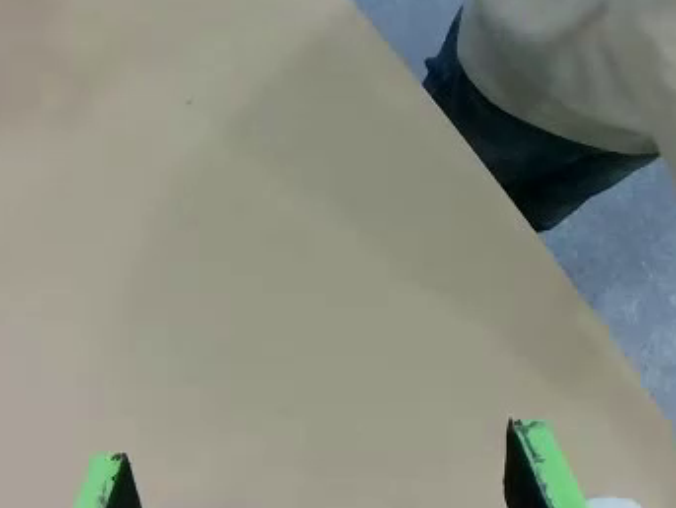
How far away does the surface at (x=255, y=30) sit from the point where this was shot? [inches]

23.6in.

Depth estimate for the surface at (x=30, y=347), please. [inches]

19.6in.

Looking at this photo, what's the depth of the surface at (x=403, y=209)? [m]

0.581m.

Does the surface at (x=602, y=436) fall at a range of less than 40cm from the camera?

No.

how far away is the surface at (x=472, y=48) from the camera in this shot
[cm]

74.4cm.

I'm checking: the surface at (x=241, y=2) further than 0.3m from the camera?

Yes.

